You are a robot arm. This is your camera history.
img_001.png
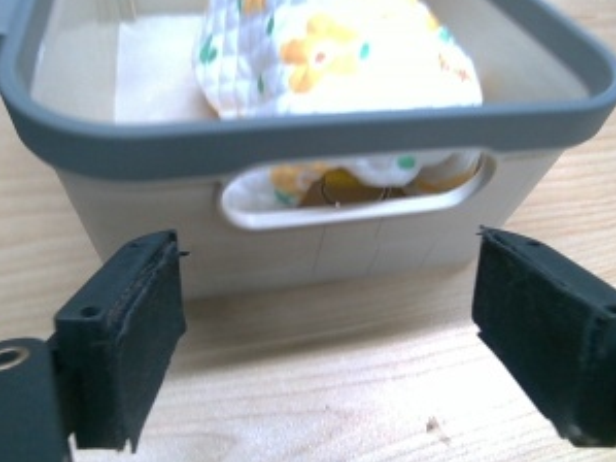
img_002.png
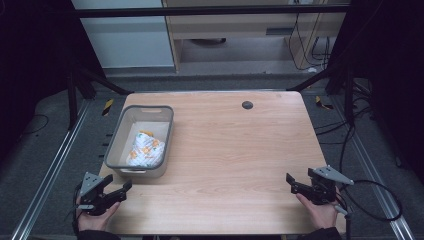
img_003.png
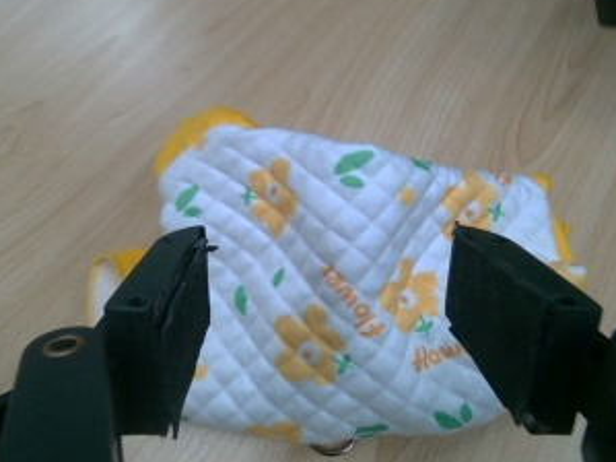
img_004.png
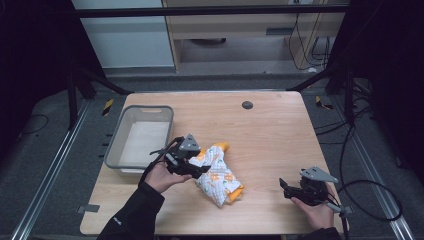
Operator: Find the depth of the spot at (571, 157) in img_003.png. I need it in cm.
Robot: 26.6 cm, roughly.
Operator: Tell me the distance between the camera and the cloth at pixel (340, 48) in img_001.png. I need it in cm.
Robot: The cloth at pixel (340, 48) in img_001.png sits about 14.7 cm away.
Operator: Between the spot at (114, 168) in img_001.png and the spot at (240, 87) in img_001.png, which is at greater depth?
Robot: I'd go with the spot at (240, 87) in img_001.png.
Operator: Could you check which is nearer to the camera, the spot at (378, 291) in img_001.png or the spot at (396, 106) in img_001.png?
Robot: The spot at (396, 106) in img_001.png, I think.
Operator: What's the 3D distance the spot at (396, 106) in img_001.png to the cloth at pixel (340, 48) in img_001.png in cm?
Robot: I get 2.7 cm.
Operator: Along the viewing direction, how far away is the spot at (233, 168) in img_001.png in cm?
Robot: Around 11.4 cm.
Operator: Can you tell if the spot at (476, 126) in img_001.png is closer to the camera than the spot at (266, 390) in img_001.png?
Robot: yes
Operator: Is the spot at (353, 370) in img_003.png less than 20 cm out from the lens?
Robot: yes
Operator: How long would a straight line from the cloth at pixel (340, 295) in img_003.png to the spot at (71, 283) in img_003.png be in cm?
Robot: The distance is about 14.8 cm.
